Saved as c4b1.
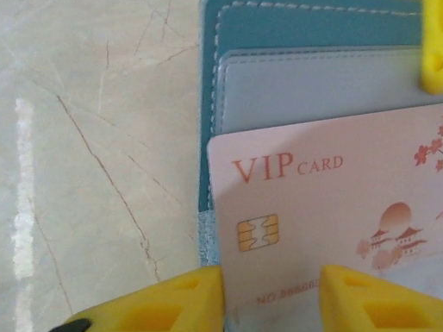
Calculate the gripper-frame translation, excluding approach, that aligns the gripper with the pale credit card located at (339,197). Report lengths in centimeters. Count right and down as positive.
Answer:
[+2.0, -1.8]
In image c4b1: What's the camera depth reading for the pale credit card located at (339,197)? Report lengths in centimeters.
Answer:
9.9
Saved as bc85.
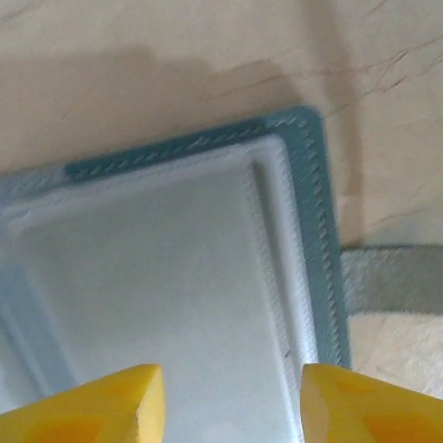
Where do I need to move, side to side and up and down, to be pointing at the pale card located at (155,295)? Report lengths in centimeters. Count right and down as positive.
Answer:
[-1.8, -0.9]
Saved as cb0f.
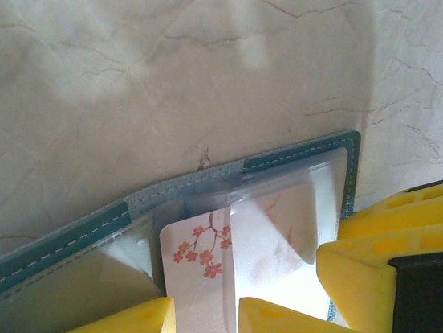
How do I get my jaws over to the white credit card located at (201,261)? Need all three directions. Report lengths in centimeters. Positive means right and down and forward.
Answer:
[-0.1, -1.3, +0.8]
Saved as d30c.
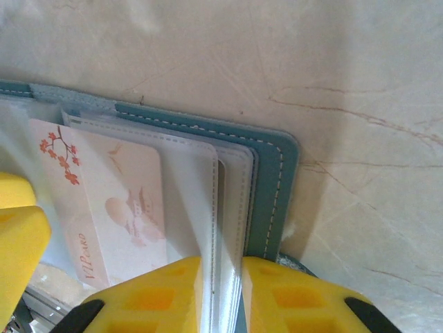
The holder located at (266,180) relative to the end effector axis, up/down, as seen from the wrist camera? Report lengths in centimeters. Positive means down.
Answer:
-3.6
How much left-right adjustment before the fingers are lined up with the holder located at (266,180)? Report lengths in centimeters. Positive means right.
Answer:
+1.2
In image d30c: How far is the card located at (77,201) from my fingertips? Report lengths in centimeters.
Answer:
6.1
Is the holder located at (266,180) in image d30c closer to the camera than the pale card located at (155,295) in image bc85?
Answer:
Yep.
